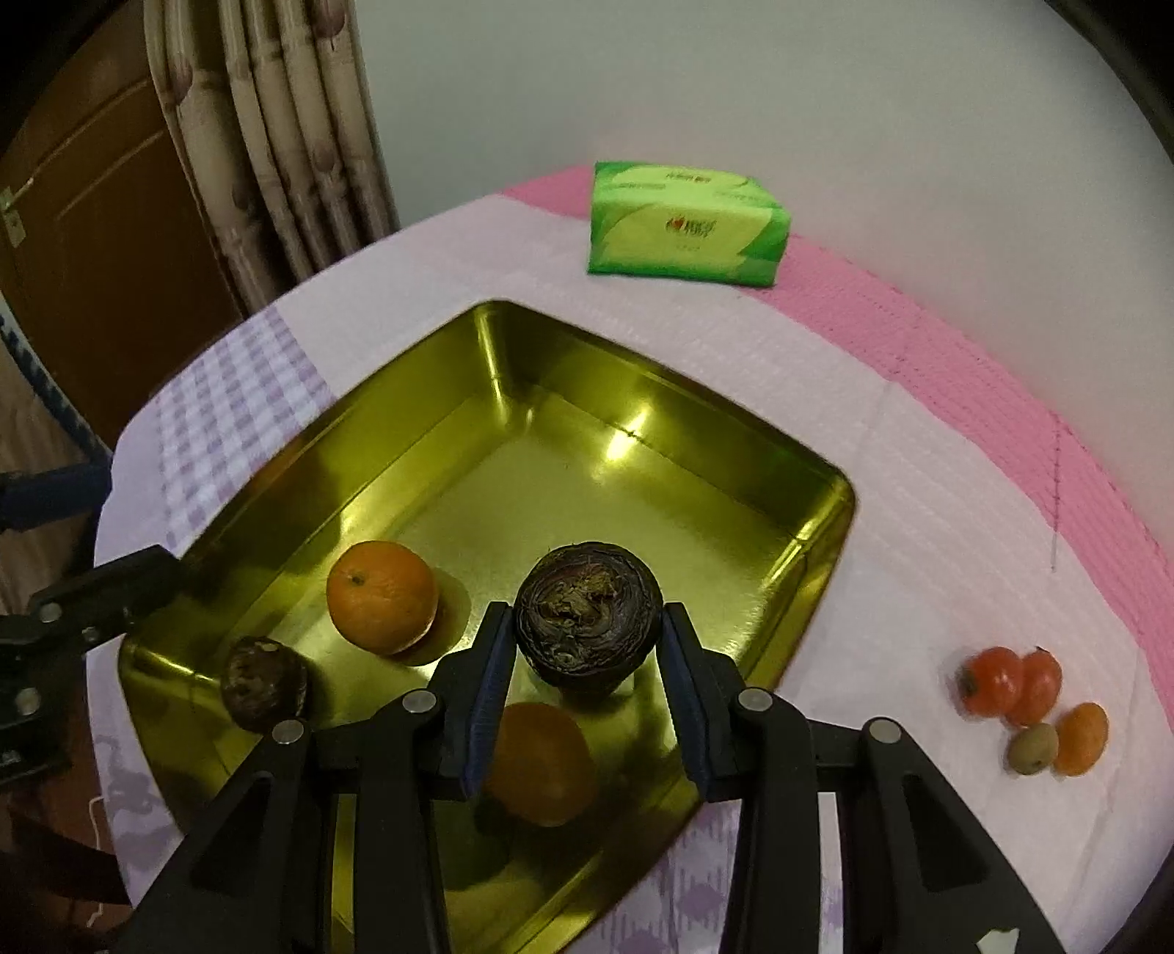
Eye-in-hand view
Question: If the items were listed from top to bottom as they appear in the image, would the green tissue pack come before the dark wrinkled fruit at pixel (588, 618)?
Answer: yes

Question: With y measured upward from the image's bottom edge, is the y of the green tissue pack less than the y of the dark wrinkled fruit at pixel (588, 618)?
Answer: no

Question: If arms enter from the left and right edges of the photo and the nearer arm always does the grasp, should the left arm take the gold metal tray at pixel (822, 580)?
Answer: no

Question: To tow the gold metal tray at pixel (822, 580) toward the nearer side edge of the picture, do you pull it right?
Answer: yes

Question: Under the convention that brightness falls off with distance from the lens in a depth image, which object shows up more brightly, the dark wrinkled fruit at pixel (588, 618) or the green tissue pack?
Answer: the dark wrinkled fruit

